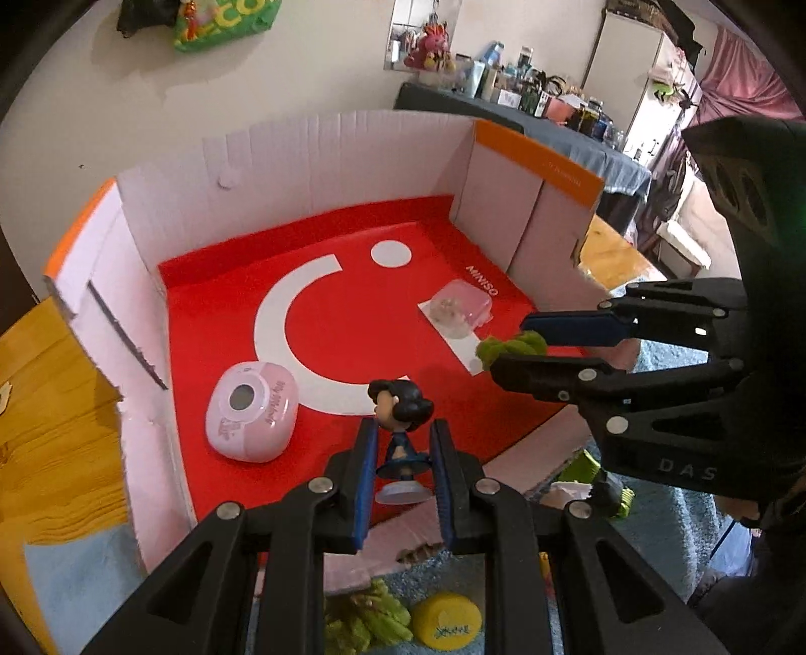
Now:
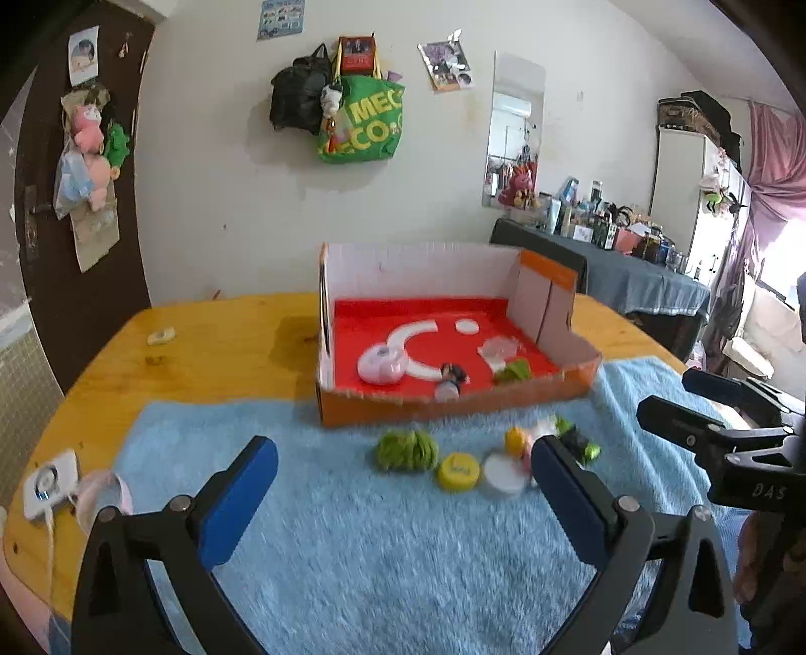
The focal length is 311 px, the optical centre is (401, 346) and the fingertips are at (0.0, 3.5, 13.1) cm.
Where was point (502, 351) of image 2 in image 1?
[467, 311]
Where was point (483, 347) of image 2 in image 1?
[430, 303]
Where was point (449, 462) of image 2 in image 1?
[431, 621]
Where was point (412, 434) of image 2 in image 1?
[358, 625]
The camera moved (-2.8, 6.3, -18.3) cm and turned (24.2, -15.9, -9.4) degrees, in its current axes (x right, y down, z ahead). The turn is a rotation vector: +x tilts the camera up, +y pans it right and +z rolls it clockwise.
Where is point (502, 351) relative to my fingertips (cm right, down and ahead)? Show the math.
Match in image 1: (467, 311)
Lens distortion: small
Corrected for the turn = (467, 311) rotated by (-24.2, 15.9, 9.4) degrees = (567, 471)
Parallax in y = 471 - 351 = 120 px
Pixels from centre = 471 - 346 = 125 px
Depth = (focal length * move down - pixels from centre * move ahead) / parallax = (311 * 6.3 - 125 * (-18.3)) / 120 = (1959.3 - (-2287.5)) / 120 = 4246.8 / 120 = 35.4 cm
Right of the camera ~ 12.1 cm
Down from the camera ~ 0.6 cm
Offset = (right, down, depth) - fingertips = (12.1, 0.6, 35.4) - (0.0, 3.5, 13.1) = (12.1, -2.9, 22.3) cm
Is that point where the fingertips would close? no
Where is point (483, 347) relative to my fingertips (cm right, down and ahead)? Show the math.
Match in image 1: (430, 303)
Lens distortion: small
Corrected for the turn = (430, 303) rotated by (-24.2, 15.9, 9.4) degrees = (522, 453)
Parallax in y = 453 - 347 = 106 px
Pixels from centre = 453 - 346 = 107 px
Depth = (focal length * move down - pixels from centre * move ahead) / parallax = (311 * 6.3 - 107 * (-18.3)) / 106 = (1959.3 - (-1958.1)) / 106 = 3917.4 / 106 = 37.0 cm
Right of the camera ~ 10.1 cm
Down from the camera ~ 0.1 cm
Offset = (right, down, depth) - fingertips = (10.1, 0.1, 37.0) - (0.0, 3.5, 13.1) = (10.1, -3.4, 23.9) cm
Is that point where the fingertips would close? no
